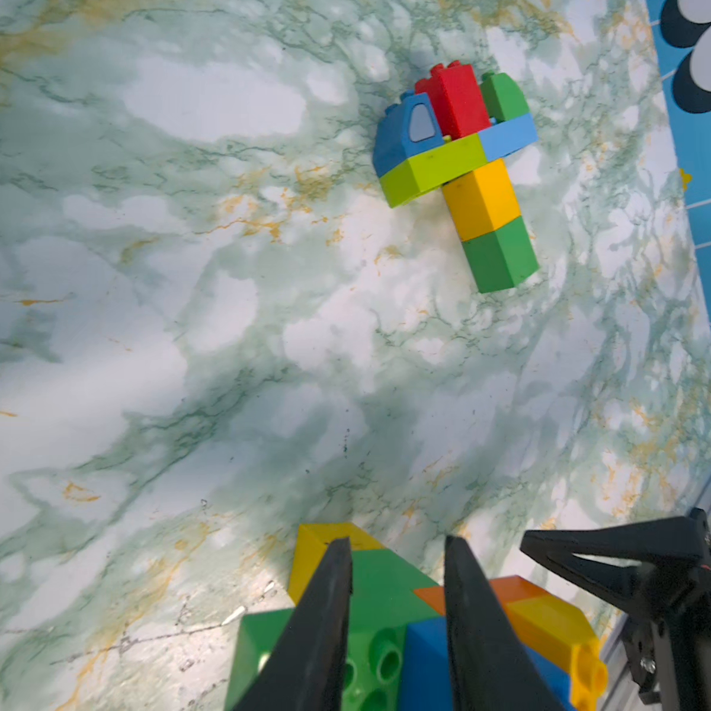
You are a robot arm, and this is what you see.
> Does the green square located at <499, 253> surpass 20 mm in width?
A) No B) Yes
B) Yes
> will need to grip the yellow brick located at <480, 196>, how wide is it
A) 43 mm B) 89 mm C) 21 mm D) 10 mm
A) 43 mm
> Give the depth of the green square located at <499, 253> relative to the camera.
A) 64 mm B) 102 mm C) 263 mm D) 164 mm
C) 263 mm
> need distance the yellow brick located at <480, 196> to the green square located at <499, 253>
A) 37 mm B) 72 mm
A) 37 mm
